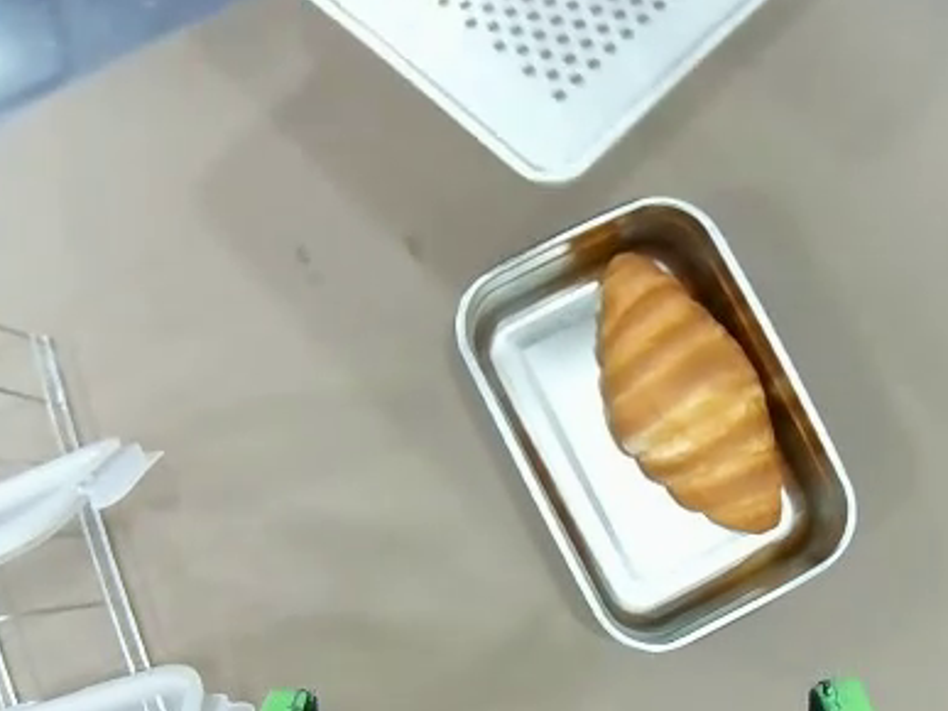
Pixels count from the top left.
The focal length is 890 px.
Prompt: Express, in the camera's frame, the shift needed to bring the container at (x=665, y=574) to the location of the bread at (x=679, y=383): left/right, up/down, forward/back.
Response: Right 0.1 centimeters / up 9.0 centimeters / back 3.6 centimeters.

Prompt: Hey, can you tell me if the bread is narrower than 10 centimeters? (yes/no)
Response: Yes.

